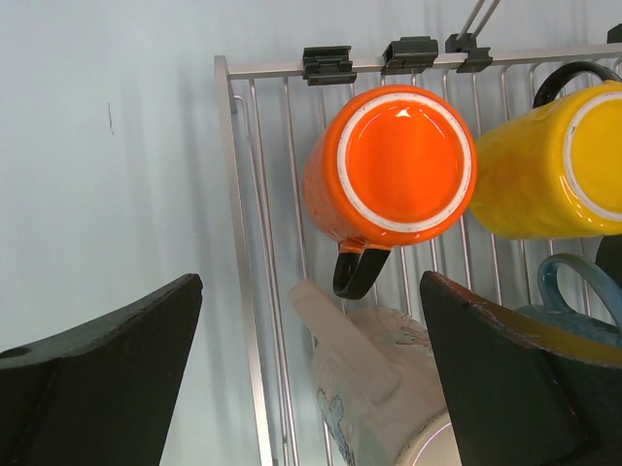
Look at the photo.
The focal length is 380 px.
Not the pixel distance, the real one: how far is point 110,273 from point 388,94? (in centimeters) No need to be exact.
Looks like 24 centimeters.
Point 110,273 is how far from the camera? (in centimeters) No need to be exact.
Estimated at 29 centimeters.
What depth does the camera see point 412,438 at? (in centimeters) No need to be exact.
I'd estimate 13 centimeters.
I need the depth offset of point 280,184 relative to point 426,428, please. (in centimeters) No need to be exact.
17 centimeters more distance.
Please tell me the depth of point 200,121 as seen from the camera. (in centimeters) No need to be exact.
About 30 centimeters from the camera.
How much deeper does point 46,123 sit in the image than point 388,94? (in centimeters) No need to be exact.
Estimated 10 centimeters.
